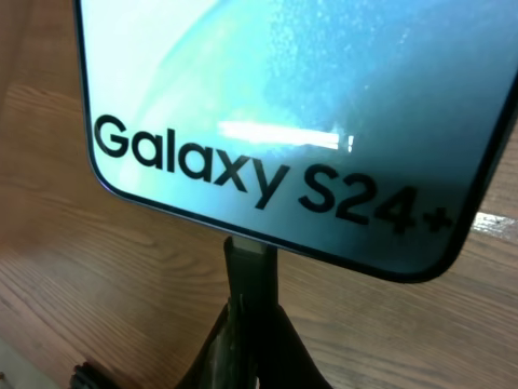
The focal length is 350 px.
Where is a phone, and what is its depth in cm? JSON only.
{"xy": [299, 122], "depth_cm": 5.8}
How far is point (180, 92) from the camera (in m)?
0.07
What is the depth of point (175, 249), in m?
0.46
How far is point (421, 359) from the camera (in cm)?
32.8
